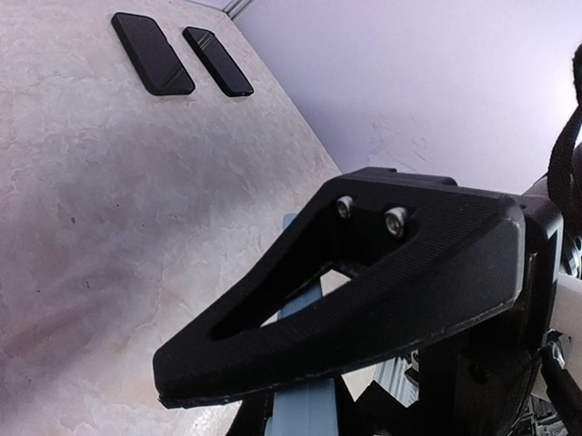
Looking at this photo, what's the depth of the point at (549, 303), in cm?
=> 6.6
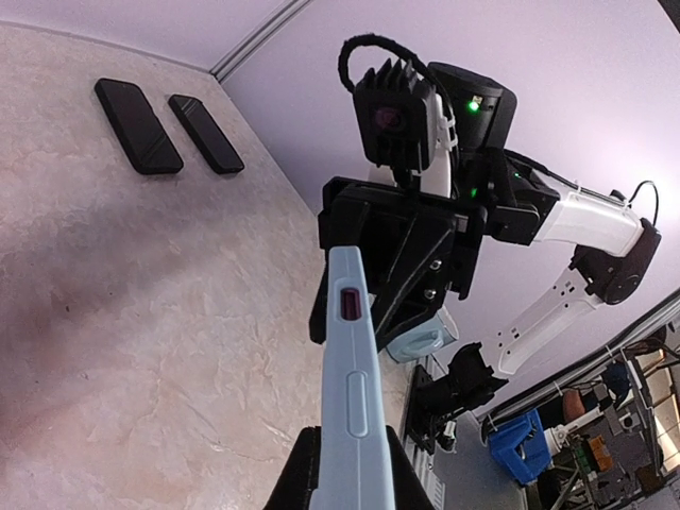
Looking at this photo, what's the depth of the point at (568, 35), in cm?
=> 56.8
